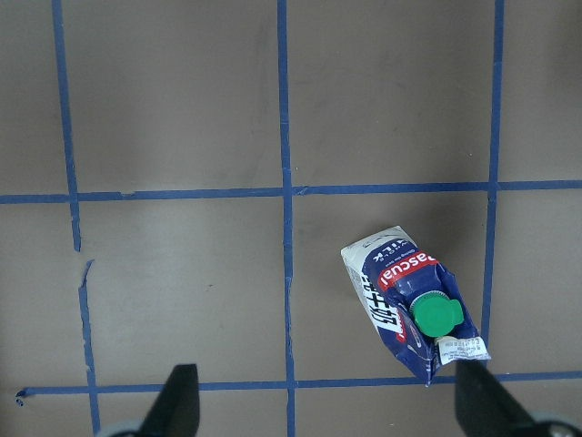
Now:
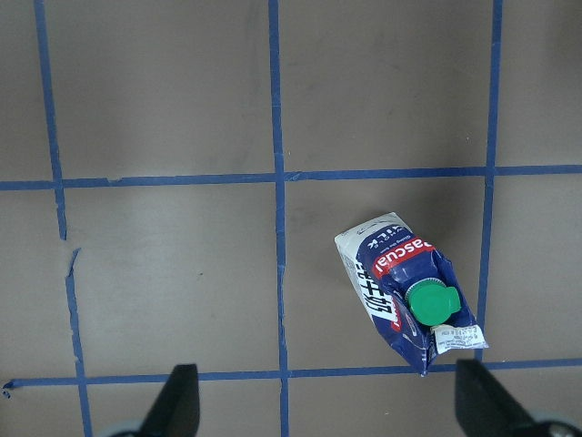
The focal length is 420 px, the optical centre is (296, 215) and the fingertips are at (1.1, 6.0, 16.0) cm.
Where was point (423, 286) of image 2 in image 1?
[427, 298]
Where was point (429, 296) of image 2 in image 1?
[433, 308]
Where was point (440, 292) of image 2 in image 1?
[444, 305]
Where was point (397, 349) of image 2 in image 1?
[402, 360]
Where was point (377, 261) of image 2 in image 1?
[383, 274]
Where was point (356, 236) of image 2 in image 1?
[362, 249]
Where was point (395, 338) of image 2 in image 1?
[400, 349]
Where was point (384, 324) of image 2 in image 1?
[389, 335]
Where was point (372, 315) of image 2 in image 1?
[377, 326]
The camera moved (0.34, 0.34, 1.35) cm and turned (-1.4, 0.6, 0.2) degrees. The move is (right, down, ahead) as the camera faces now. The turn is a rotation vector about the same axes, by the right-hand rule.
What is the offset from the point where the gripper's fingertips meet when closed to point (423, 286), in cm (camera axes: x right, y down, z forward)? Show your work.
In image 1: (427, 298)
Lens distortion: small
With the camera's turn undone = (427, 298) rotated by (1.4, -0.6, -0.2) degrees = (422, 287)
Parallax in x = 422 - 423 = -1 px, too small to triangulate
Depth by eye ≈ 30.5 cm
Right of the camera = (x - centre x) * depth / focal length = (423 - 296) * 30.5 / 420 = 9.2 cm
Down from the camera = (y - centre y) * depth / focal length = (286 - 215) * 30.5 / 420 = 5.2 cm
From the fingertips = (right, down, depth) - fingertips = (9.2, 5.2, 30.5) - (1.1, 6.0, 16.0) = (8.1, -0.8, 14.5) cm
Between the fingers? no
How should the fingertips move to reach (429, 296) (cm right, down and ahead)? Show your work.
In image 1: (433, 308)
Lens distortion: small
With the camera's turn undone = (433, 308) rotated by (1.4, -0.6, -0.2) degrees = (428, 297)
Parallax in x = 428 - 429 = -1 px, too small to triangulate
Depth by eye ≈ 30.4 cm
Right of the camera = (x - centre x) * depth / focal length = (429 - 296) * 30.4 / 420 = 9.6 cm
Down from the camera = (y - centre y) * depth / focal length = (296 - 215) * 30.4 / 420 = 5.9 cm
From the fingertips = (right, down, depth) - fingertips = (9.6, 5.9, 30.4) - (1.1, 6.0, 16.0) = (8.5, -0.1, 14.4) cm
Between the fingers? no
